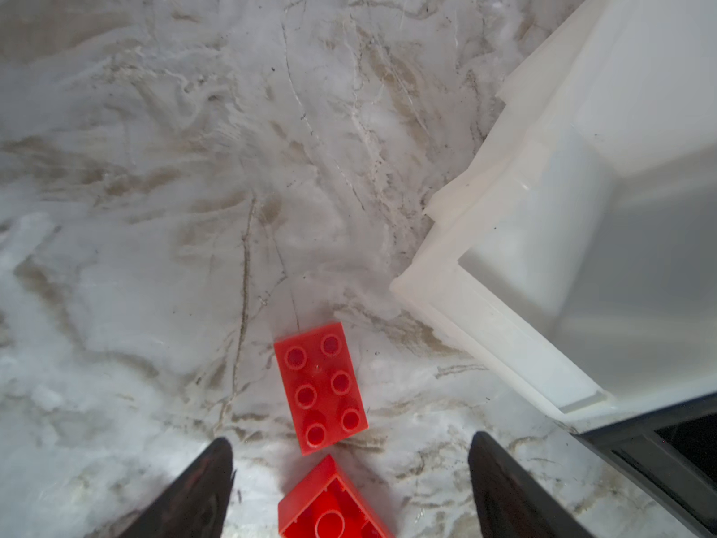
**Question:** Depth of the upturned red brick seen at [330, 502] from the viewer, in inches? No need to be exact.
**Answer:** The depth is 5 in.

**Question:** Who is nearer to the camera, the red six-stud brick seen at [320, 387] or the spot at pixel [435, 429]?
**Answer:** It's the red six-stud brick seen at [320, 387].

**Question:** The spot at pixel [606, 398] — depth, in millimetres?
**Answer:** Estimated at 138 mm.

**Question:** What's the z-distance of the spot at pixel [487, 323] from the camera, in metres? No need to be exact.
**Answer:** It's about 0.13 m away.

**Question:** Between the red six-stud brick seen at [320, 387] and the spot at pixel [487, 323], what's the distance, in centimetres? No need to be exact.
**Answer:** I get 8 cm.

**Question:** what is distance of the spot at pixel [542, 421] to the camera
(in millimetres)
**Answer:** I'd estimate 184 mm.

